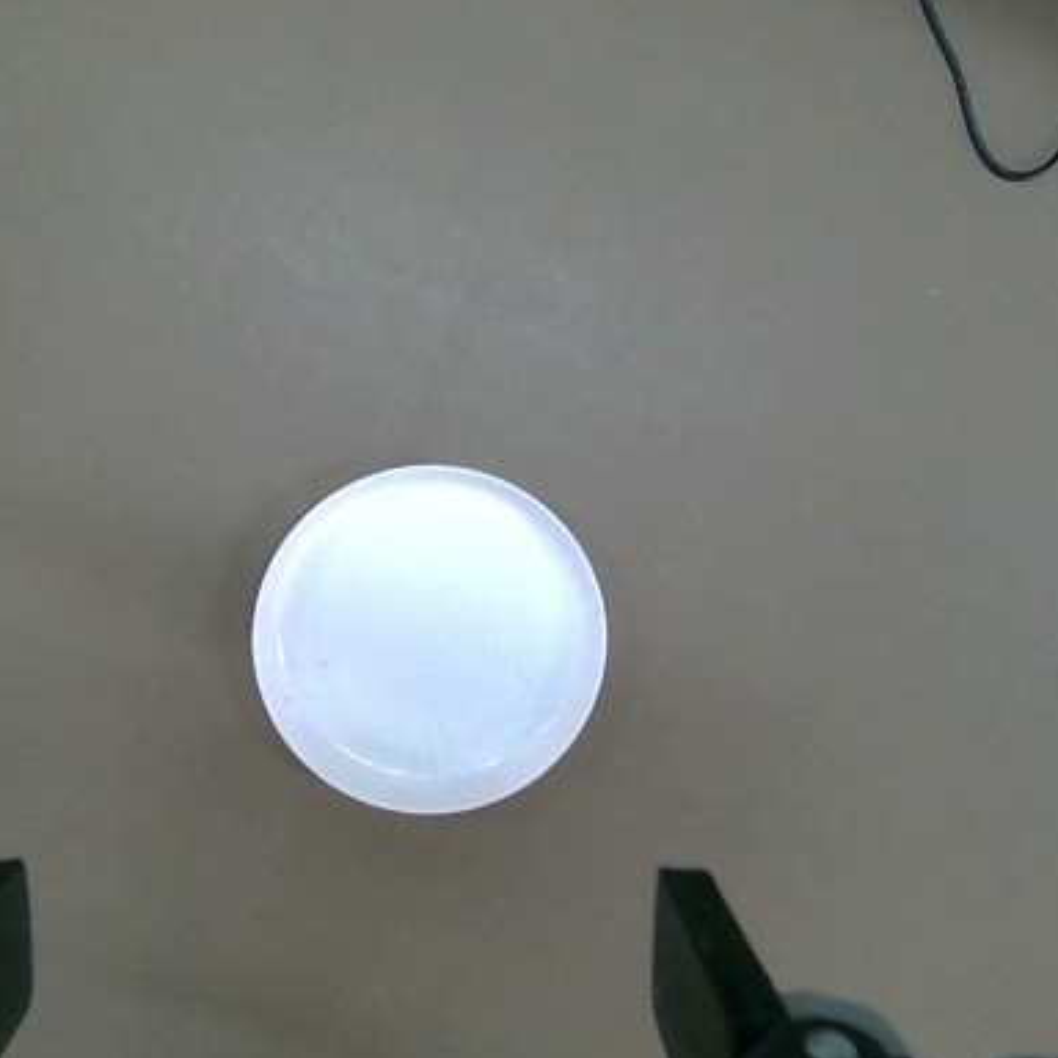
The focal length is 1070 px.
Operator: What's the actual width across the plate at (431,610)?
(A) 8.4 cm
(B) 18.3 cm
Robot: (B) 18.3 cm
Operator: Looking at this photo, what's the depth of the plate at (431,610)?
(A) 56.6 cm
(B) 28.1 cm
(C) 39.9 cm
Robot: (A) 56.6 cm
